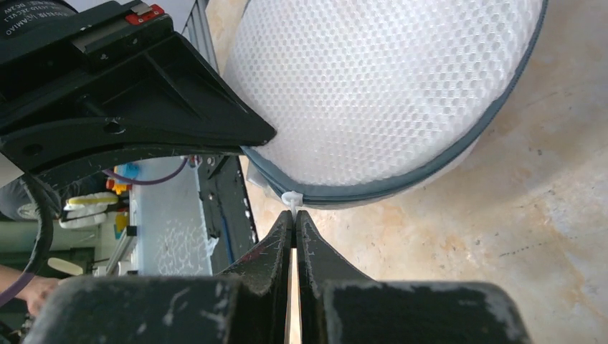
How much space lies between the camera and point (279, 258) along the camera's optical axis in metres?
0.09

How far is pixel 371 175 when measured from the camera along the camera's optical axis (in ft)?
0.46

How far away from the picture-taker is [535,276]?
16.2cm

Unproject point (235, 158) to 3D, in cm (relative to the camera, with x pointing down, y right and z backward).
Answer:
(-2.3, -9.6, -43.3)

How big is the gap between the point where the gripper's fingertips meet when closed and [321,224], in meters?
0.15

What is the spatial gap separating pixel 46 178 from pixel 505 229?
0.805ft

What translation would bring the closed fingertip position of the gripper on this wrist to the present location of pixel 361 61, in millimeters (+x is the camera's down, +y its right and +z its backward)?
(-76, 32, -4)

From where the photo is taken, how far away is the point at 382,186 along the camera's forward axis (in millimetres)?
138

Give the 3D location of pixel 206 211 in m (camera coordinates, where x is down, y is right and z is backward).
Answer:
(0.057, -0.149, -0.475)

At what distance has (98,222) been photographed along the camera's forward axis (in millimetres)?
2923

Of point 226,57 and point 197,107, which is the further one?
point 226,57

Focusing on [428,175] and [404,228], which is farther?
[404,228]

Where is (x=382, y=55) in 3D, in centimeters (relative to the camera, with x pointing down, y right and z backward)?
(-5.7, 3.7, -14.7)

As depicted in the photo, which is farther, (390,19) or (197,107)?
(197,107)

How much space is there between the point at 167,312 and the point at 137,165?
95.6 cm

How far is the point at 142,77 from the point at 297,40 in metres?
0.09

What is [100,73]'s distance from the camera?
5.81 inches

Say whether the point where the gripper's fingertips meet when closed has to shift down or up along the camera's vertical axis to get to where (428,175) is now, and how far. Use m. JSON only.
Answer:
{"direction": "up", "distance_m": 0.020}

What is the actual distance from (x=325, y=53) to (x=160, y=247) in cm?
60.1

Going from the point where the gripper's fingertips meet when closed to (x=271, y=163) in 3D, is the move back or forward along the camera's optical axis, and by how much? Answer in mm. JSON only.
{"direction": "forward", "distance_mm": 19}

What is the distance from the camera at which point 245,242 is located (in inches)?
15.35

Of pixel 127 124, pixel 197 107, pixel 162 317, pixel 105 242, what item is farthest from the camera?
pixel 105 242

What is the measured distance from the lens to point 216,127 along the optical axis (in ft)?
0.55

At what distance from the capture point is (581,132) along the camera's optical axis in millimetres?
154

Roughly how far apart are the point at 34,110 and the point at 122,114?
3.5cm

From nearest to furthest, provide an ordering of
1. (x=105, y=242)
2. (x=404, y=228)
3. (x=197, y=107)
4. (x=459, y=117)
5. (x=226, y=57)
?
(x=459, y=117) < (x=197, y=107) < (x=404, y=228) < (x=226, y=57) < (x=105, y=242)

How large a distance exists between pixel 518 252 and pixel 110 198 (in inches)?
121.19
